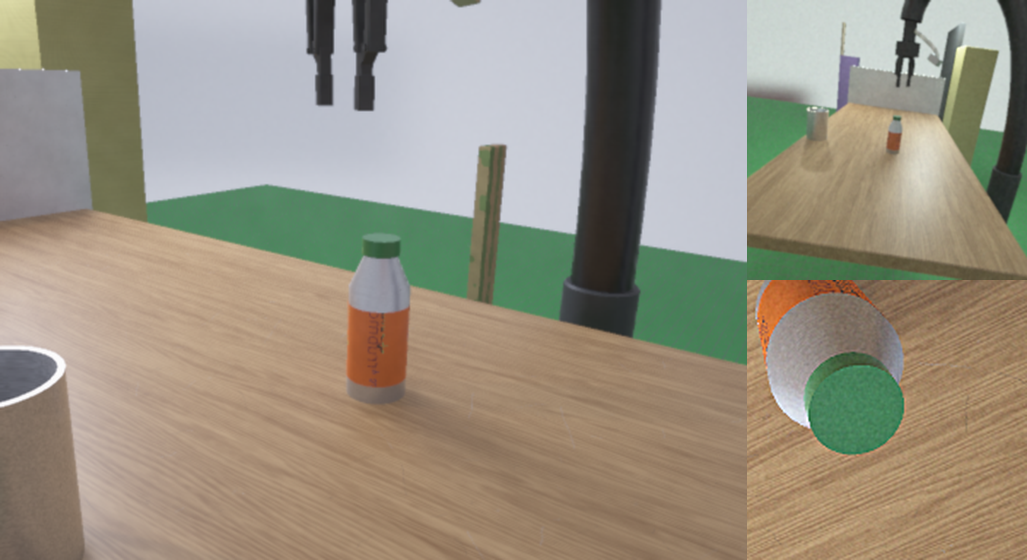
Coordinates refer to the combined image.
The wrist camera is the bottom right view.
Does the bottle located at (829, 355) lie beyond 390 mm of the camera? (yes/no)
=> no
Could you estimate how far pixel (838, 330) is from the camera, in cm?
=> roughly 21.9 cm
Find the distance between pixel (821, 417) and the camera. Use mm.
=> roughly 202 mm
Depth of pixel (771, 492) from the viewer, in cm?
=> roughly 35.6 cm
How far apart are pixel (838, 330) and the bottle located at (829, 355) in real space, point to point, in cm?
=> roughly 1.2 cm
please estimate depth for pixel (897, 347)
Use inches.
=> roughly 9.3 in
